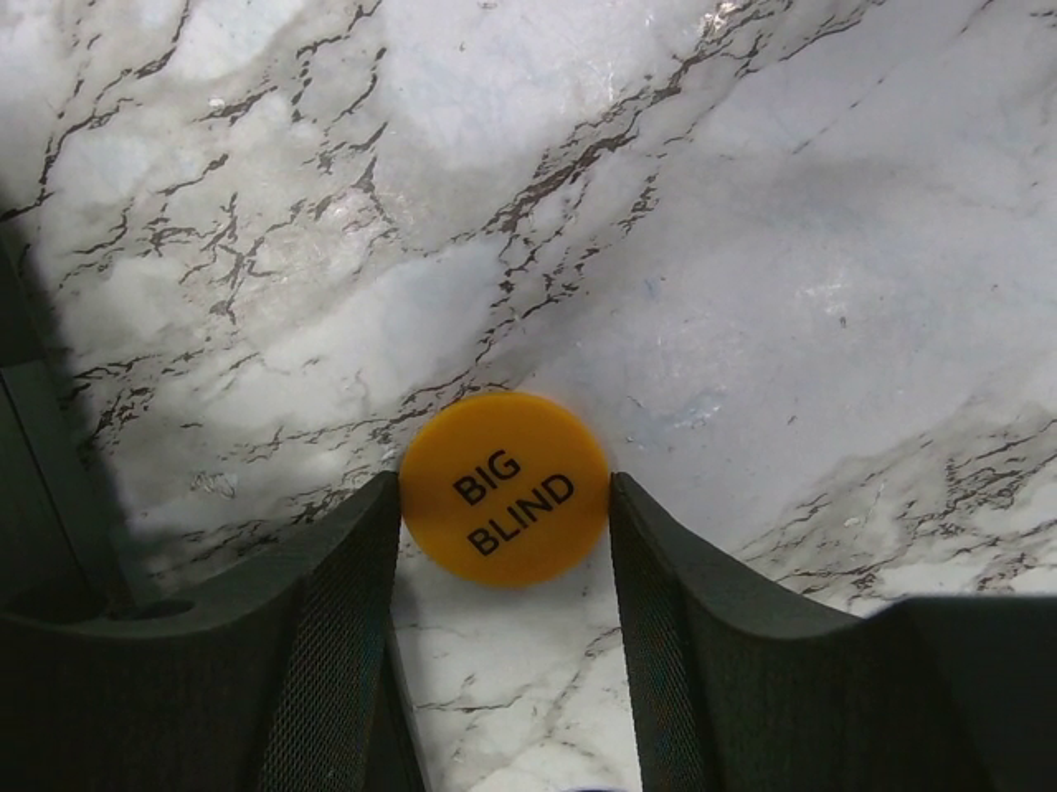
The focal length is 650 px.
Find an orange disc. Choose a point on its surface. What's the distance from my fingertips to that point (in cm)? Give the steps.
Where the fingertips would meet: pixel (504, 486), depth ≈ 14.9 cm
Orange disc: pixel (504, 477), depth ≈ 14.5 cm
Forward = object depth − fingertip depth = 14.5 − 14.9 = -0.4 cm
Right of the fingertips ≈ 0.0 cm
Down from the fingertips ≈ -0.2 cm
Straight-line distance = √(forward² + right² + down²) = √((-0.4)² + 0.0² + (-0.2)²) = 0.4 cm
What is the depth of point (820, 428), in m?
0.15
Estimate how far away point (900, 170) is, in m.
0.13
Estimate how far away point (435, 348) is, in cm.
14.2
